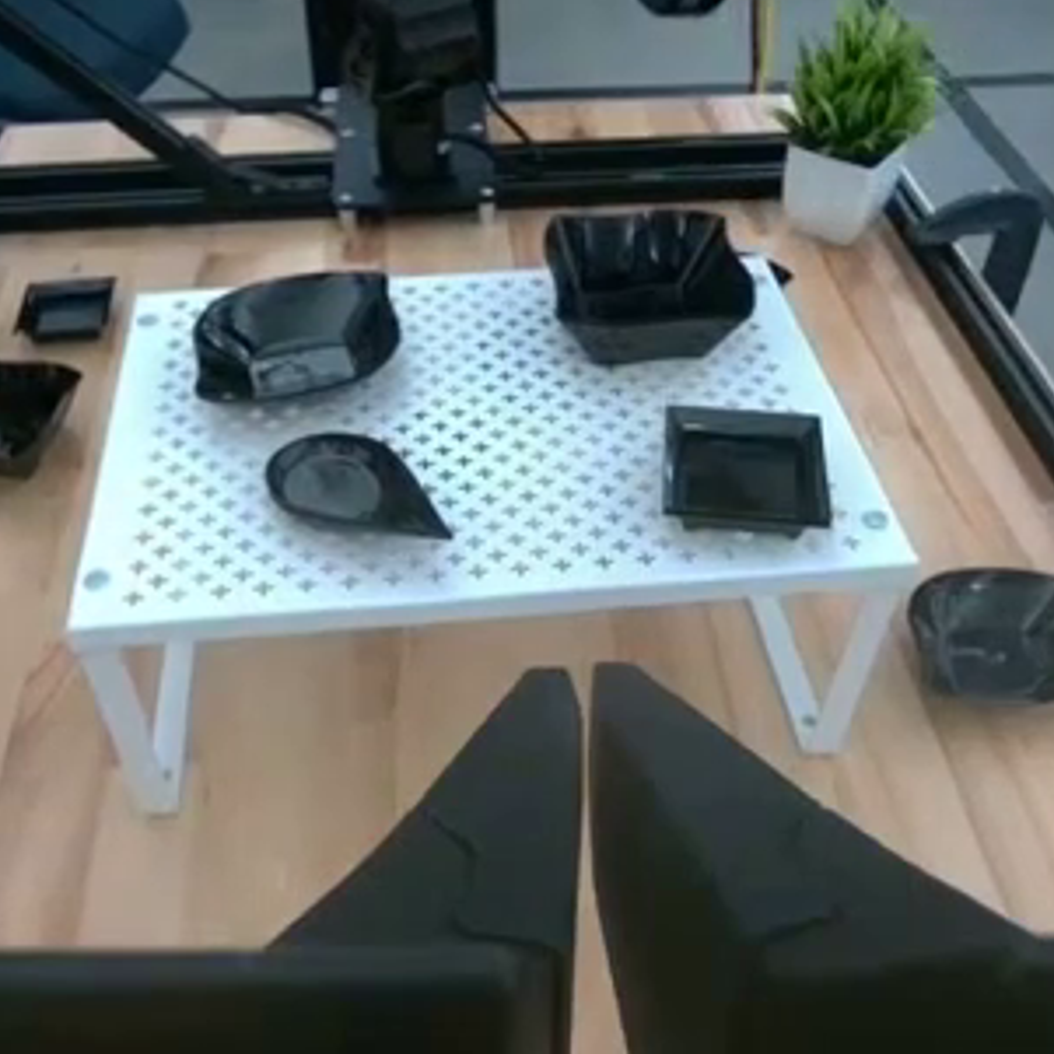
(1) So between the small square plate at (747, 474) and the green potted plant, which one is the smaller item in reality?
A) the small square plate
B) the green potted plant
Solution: A) the small square plate
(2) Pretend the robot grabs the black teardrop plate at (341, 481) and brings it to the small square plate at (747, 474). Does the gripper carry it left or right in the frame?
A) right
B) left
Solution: A) right
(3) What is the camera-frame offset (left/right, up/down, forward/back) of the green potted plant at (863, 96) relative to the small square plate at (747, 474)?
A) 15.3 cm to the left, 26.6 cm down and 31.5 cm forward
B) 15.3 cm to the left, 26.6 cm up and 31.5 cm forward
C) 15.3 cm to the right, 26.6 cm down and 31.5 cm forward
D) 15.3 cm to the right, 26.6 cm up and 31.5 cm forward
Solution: D) 15.3 cm to the right, 26.6 cm up and 31.5 cm forward
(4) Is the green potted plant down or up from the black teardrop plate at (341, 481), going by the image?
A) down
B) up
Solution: B) up
